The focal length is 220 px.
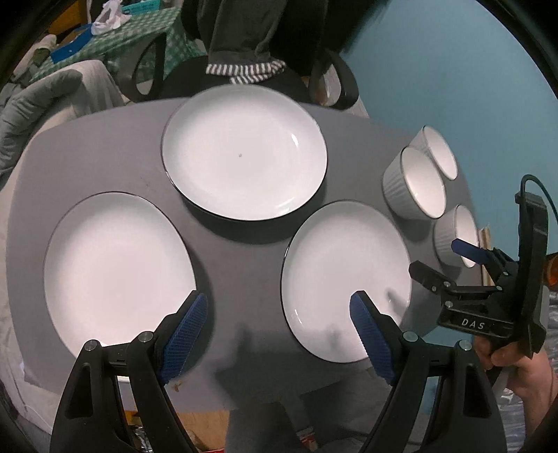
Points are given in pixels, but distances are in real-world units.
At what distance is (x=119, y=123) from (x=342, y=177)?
0.307 meters

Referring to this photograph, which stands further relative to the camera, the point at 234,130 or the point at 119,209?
the point at 234,130

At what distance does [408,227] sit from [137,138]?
398 mm

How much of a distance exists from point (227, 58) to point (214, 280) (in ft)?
2.265

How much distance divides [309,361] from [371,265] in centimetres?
13.4

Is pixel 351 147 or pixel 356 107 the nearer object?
pixel 351 147

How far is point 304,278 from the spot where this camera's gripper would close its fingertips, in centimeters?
8.6

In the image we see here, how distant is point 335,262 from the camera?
230 mm

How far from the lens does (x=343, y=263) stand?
0.234 meters

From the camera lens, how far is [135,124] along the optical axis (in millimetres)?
199

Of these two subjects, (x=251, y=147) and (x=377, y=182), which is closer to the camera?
(x=251, y=147)

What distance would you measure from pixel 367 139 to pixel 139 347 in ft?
1.205

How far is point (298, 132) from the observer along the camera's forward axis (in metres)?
0.229

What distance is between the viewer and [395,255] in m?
0.234

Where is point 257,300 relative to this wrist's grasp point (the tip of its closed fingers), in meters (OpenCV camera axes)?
(-0.019, 0.030, 0.074)

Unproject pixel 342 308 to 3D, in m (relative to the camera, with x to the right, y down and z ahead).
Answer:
(0.073, 0.083, 0.223)

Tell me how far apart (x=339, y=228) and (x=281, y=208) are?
0.071m

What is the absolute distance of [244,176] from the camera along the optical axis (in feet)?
0.708

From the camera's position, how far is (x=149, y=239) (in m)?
0.172

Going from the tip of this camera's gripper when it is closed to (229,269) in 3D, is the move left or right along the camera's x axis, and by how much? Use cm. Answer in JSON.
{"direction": "left", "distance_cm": 4.6}

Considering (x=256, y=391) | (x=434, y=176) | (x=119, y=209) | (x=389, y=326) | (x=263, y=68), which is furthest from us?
(x=263, y=68)

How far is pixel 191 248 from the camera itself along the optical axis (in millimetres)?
196

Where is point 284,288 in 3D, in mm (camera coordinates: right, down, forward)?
(7, 49, 193)

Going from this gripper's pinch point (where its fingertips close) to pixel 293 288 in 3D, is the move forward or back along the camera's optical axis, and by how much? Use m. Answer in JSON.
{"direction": "forward", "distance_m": 0.072}

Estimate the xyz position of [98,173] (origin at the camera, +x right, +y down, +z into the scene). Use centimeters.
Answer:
(-20.8, -7.2, 17.6)

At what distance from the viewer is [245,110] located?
22.2 cm

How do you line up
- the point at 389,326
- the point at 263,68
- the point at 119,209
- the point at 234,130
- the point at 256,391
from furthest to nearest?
the point at 263,68
the point at 234,130
the point at 256,391
the point at 119,209
the point at 389,326
